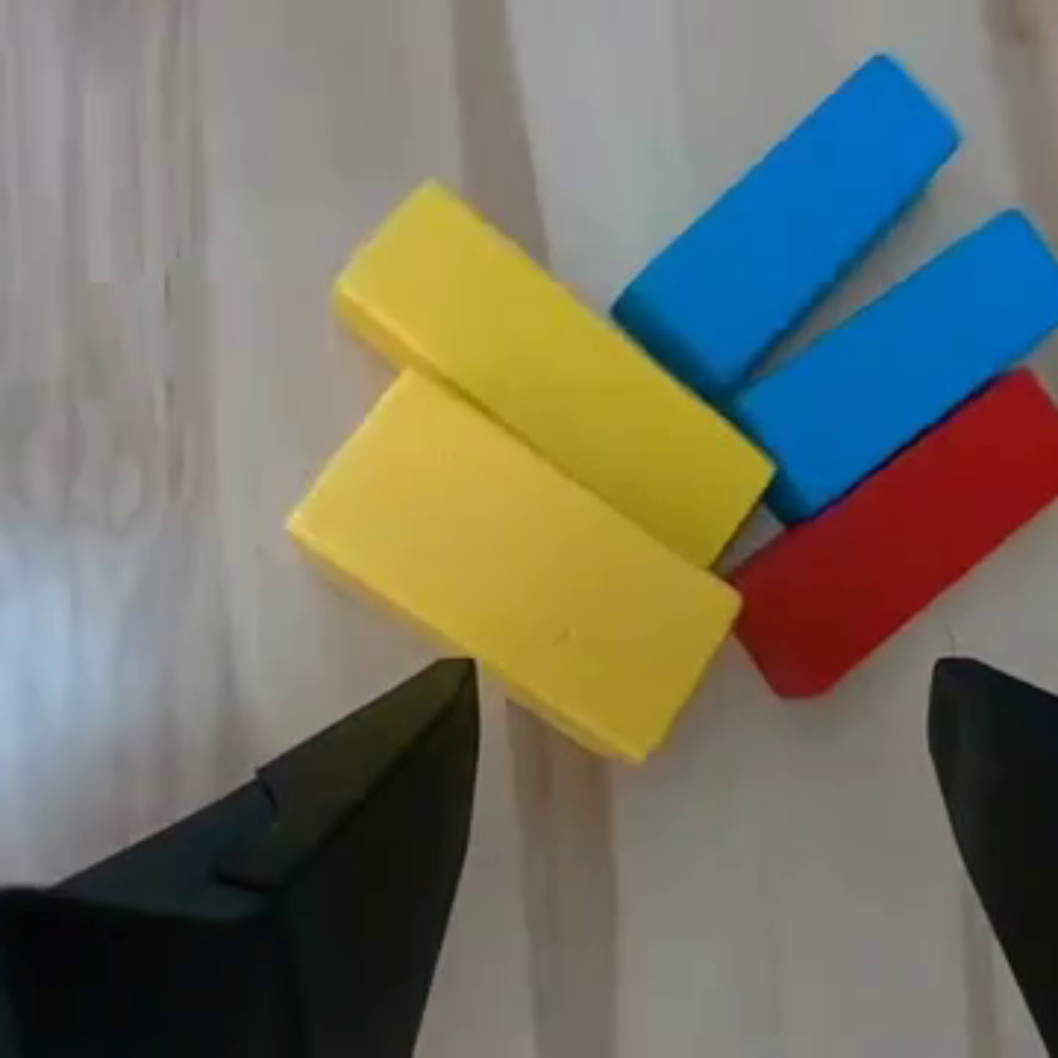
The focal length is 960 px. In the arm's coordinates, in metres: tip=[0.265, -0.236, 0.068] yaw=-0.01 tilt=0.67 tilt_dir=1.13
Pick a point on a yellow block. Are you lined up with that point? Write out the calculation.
Yellow block: at (445, 295)
Spot straight below the gripper: (624, 718)
Gap right in the image ≈ -0.027 m
Gap up in the image ≈ 0.066 m
Image right, in the arm's axes = (cos(yaw), sin(yaw)) = (cos(-0.01), sin(-0.01)) = (1.000, -0.010)
Image up, in the arm's axes = (-sin(yaw), cos(yaw)) = (0.010, 1.000)
Move = gap right × image right + gap up × image up = -0.027 × (1.000, -0.010) + 0.066 × (0.010, 1.000) = (-0.026, 0.066) m
Goal = tip + move = (0.265, -0.236) + (-0.026, 0.066) = (0.239, -0.170) m
Distance to move = √((-0.026)² + 0.066²) = 0.071 m
Lined up (within 0.02 m)? 0.071 ≥ 0.02, so no
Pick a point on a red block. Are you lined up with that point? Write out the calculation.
Red block: at (865, 562)
Spot straight below the gripper: (624, 718)
Gap right in the image ≈ 0.048 m
Gap up in the image ≈ 0.027 m
Image right, in the arm's axes = (cos(yaw), sin(yaw)) = (cos(-0.01), sin(-0.01)) = (1.000, -0.010)
Image up, in the arm's axes = (-sin(yaw), cos(yaw)) = (0.010, 1.000)
Move = gap right × image right + gap up × image up = 0.048 × (1.000, -0.010) + 0.027 × (0.010, 1.000) = (0.048, 0.027) m
Goal = tip + move = (0.265, -0.236) + (0.048, 0.027) = (0.313, -0.209) m
Distance to move = √(0.048² + 0.027²) = 0.055 m
Lined up (within 0.02 m)? 0.055 ≥ 0.02, so no
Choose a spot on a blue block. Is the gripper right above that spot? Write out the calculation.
Blue block: at (721, 295)
Spot straight below the gripper: (624, 718)
Gap right in the image ≈ 0.020 m
Gap up in the image ≈ 0.073 m
Image right, in the arm's axes = (cos(yaw), sin(yaw)) = (cos(-0.01), sin(-0.01)) = (1.000, -0.010)
Image up, in the arm's axes = (-sin(yaw), cos(yaw)) = (0.010, 1.000)
Move = gap right × image right + gap up × image up = 0.020 × (1.000, -0.010) + 0.073 × (0.010, 1.000) = (0.021, 0.073) m
Goal = tip + move = (0.265, -0.236) + (0.021, 0.073) = (0.286, -0.163) m
Distance to move = √(0.021² + 0.073²) = 0.076 m
Lined up (within 0.02 m)? 0.076 ≥ 0.02, so no
